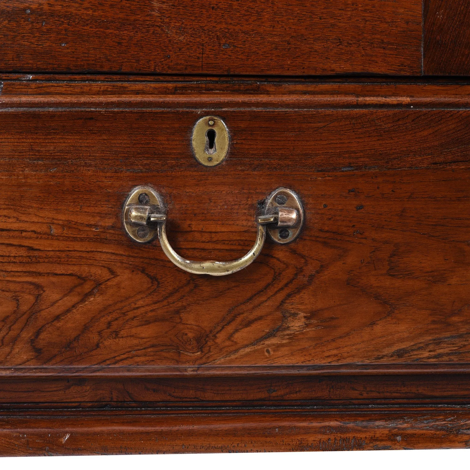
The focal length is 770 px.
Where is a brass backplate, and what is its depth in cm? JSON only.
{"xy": [140, 200], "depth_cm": 56.0}
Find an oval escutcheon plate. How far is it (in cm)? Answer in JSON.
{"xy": [210, 141], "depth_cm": 56.1}
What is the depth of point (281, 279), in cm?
57.1
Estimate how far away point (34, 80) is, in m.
0.55
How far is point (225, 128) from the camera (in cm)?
55.6
